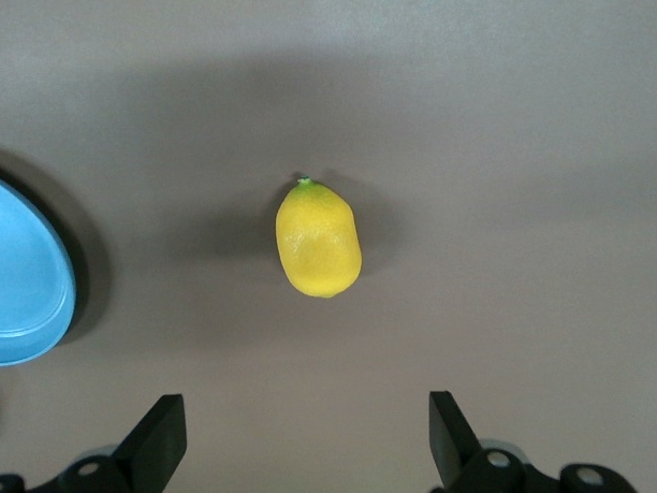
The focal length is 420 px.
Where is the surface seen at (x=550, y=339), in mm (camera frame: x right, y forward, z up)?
(205, 379, -87)

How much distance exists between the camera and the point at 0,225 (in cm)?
34.0

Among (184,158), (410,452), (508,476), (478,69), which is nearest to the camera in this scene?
(508,476)

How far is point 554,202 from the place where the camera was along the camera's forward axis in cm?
32.2

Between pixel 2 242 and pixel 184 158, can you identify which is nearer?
pixel 184 158

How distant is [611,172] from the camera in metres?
0.310

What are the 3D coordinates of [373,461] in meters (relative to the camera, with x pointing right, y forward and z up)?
(0.050, 0.459, -0.239)

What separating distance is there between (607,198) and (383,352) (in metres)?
0.228

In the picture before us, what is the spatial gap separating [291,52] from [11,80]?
0.664 ft

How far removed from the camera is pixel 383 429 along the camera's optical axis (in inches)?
17.14

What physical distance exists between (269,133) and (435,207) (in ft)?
0.458

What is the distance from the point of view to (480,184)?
318mm

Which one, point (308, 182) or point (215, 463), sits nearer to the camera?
point (308, 182)

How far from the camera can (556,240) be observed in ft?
1.101

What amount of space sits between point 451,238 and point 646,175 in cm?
15.3

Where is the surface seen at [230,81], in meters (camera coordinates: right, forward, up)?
(-0.069, 0.293, 0.117)

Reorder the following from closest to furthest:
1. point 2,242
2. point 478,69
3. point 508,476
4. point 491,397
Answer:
point 508,476 → point 478,69 → point 2,242 → point 491,397

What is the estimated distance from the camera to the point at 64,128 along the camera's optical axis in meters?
0.311

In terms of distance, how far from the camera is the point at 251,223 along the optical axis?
0.340 metres

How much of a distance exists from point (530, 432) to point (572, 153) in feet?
0.972

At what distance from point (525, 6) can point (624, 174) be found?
0.147m

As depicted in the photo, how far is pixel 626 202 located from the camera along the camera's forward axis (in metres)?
0.320
